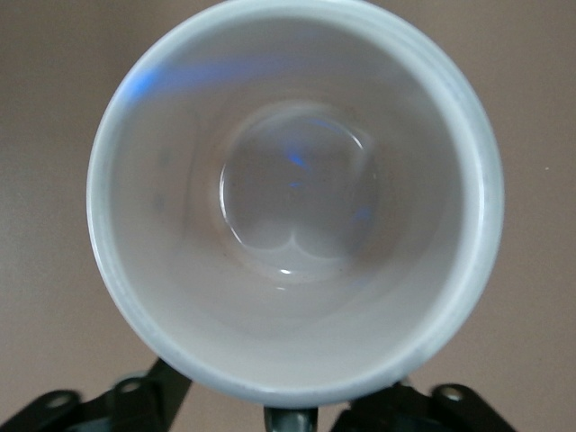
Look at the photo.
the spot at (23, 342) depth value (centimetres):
18
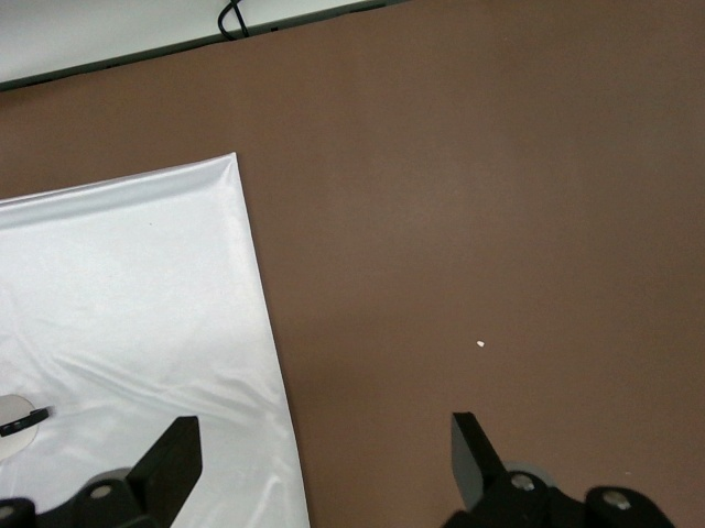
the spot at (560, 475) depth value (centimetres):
64
